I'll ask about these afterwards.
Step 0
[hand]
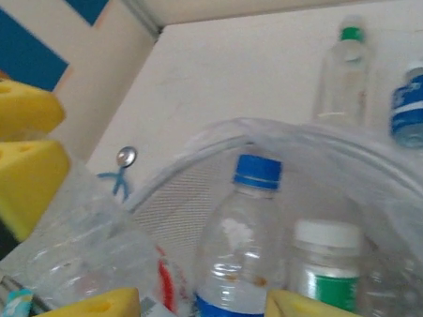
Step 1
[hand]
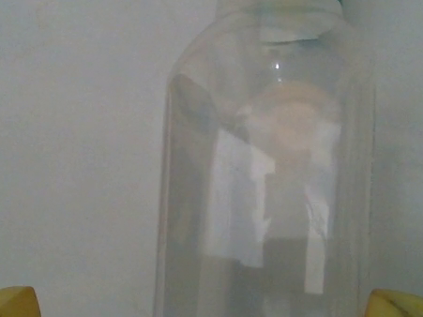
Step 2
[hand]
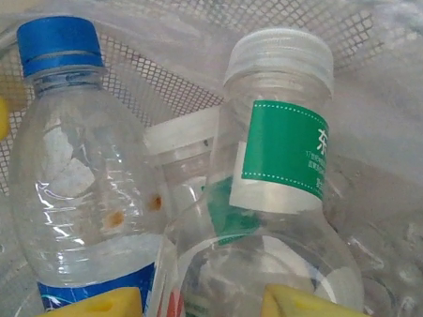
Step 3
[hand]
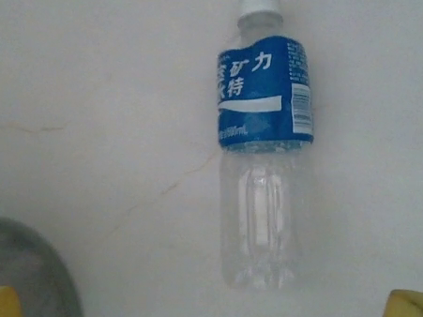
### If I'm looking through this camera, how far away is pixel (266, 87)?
Approximately 23.8 centimetres

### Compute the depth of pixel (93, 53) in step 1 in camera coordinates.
Approximately 18.9 centimetres

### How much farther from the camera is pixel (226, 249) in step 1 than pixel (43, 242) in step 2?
2.4 centimetres

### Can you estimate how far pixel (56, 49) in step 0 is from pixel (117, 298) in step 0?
Approximately 86.0 centimetres

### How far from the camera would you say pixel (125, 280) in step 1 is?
Approximately 17.7 centimetres

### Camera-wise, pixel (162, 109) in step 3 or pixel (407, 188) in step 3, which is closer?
Pixel (407, 188) in step 3

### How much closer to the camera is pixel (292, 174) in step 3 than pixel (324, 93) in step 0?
26.9 centimetres

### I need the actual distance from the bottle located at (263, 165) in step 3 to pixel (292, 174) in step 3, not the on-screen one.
Approximately 2.3 centimetres

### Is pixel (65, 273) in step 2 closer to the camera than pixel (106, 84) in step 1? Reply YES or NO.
YES

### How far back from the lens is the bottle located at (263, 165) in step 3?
Approximately 29.2 centimetres

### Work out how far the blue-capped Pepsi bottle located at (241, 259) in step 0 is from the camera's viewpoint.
Approximately 23.0 centimetres

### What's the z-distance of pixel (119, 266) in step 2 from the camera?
Approximately 12.3 centimetres

